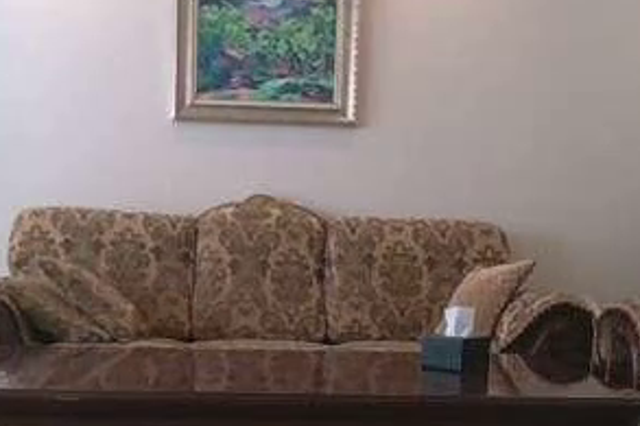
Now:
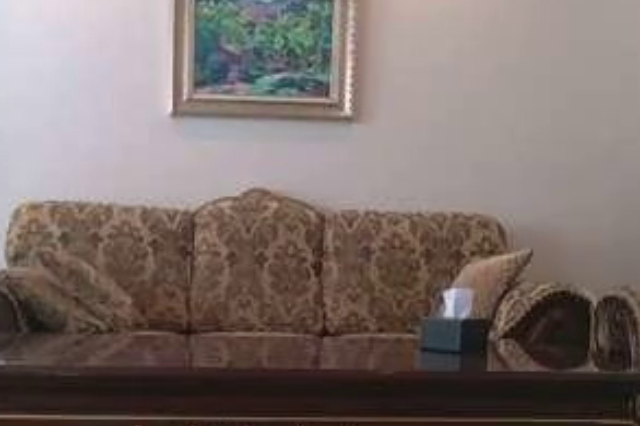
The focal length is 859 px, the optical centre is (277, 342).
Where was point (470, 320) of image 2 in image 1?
[471, 339]
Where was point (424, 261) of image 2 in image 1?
[427, 268]
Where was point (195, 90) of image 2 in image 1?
[198, 95]
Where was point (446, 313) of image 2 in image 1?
[447, 331]
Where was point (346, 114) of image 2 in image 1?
[349, 120]
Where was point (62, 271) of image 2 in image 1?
[64, 281]
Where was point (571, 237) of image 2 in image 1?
[574, 243]
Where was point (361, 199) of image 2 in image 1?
[364, 206]
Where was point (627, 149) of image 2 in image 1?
[632, 156]
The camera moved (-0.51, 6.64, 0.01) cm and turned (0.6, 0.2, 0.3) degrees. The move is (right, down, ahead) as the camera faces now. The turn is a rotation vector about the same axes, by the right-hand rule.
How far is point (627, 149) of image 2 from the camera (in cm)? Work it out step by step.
Same point in image 1: (632, 156)
Lens distortion: small
Without the rotation = (632, 156) rotated by (-0.6, -0.2, -0.3) degrees = (627, 164)
Parallax in y = 164 - 149 = 15 px
Pixels from centre = 164 - 342 = -178 px
Depth = (focal length * move down - pixels from centre * move ahead) / parallax = (859 * 6.64 - (-178) * 0.01) / 15 = (5703.76 - (-1.78)) / 15 = 5705.54 / 15 = 380.4 cm
